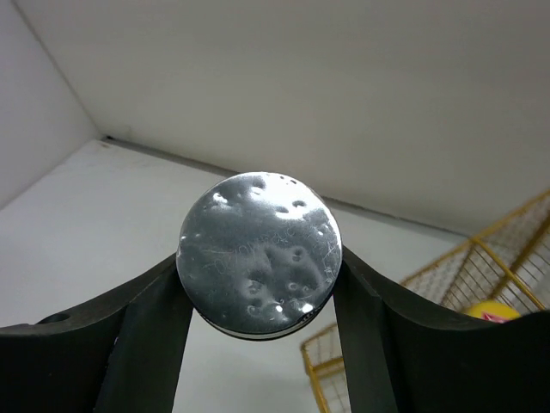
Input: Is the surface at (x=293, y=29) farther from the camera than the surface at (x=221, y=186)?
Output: Yes
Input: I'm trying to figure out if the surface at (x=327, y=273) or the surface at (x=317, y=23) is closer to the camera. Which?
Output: The surface at (x=327, y=273)
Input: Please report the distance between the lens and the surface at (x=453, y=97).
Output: Approximately 37.2 centimeters
